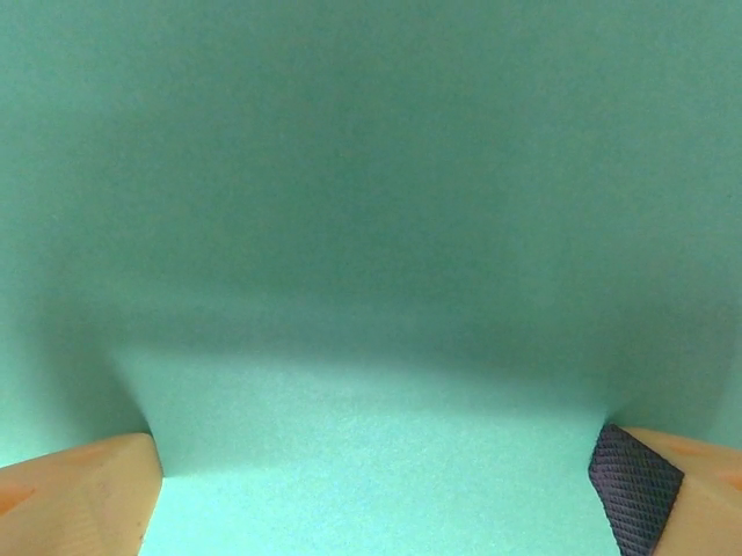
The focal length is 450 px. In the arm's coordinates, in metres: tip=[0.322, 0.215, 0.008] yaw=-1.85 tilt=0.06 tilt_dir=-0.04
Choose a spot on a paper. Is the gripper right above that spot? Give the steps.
Paper: at (371, 209)
Spot straight below the gripper: (380, 450)
Error right in the image ≈ 0.000 m
Error up in the image ≈ 0.051 m
Image right, in the arm's axes = (cos(yaw), sin(yaw)) = (cos(-1.85), sin(-1.85)) = (-0.276, -0.961)
Image up, in the arm's axes = (-sin(yaw), cos(yaw)) = (0.961, -0.276)
Move = error right · image right + error up · image up = 0.000 · (-0.276, -0.961) + 0.051 · (0.961, -0.276) = (0.049, -0.014) m
Goal = tip + move = (0.322, 0.215) + (0.049, -0.014) = (0.371, 0.201) m
Length of the move = √(0.049² + (-0.014)²) = 0.051 m
Lined up (within 0.02 m)? 0.051 ≥ 0.02, so no
